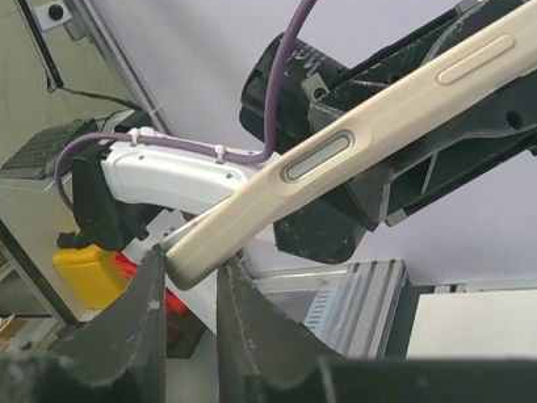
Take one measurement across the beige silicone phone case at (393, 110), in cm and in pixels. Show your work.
Physical size ≈ 1.3 cm
Endpoints: (382, 92), (411, 140)
Apparent size = √((411 - 382)² + (140 - 92)²) = 56 px
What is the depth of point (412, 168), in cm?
21.7
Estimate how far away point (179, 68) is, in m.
0.778
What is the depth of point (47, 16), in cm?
76.8
